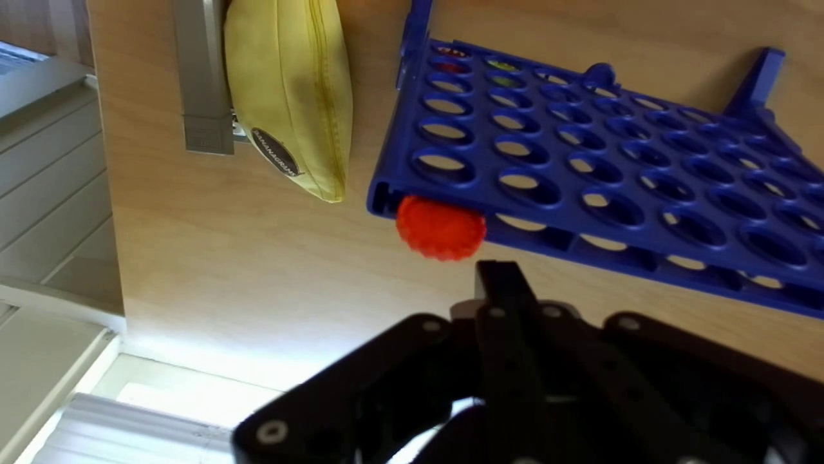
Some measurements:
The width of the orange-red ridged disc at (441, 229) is 20 mm.
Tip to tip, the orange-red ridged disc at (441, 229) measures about 31 mm.
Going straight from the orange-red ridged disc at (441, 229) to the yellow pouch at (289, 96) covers 255 mm.
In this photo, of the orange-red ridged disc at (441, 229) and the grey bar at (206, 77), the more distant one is the grey bar.
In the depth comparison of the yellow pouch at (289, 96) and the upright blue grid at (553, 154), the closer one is the upright blue grid.
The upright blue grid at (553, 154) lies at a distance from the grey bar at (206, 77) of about 285 mm.
